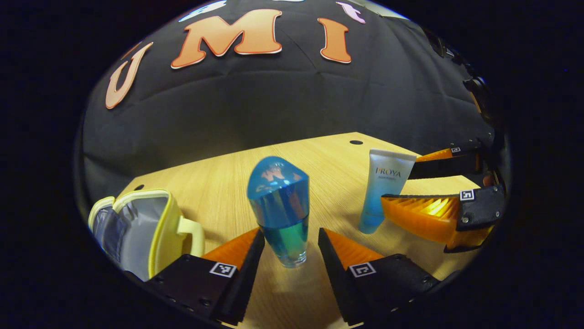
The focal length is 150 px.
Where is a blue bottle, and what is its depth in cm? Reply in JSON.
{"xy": [278, 208], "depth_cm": 8.6}
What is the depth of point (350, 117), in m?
0.60
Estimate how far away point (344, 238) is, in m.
0.11
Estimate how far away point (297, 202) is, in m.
0.09
